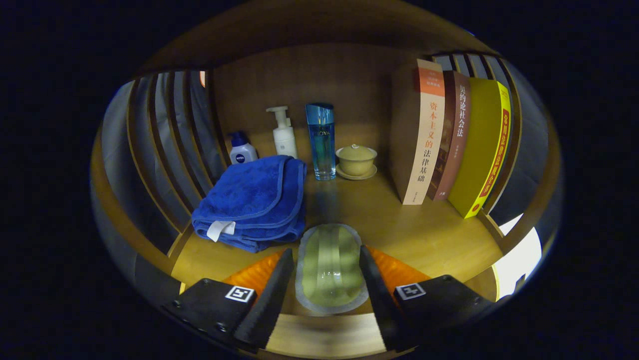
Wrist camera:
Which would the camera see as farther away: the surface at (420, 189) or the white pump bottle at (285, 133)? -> The white pump bottle at (285, 133)
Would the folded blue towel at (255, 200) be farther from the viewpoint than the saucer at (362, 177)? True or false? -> False
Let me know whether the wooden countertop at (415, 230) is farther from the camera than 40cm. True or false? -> False
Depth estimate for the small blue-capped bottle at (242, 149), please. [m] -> Roughly 0.347m
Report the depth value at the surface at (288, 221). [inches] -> Roughly 8.0in
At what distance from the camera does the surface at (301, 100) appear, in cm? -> Roughly 31.9cm
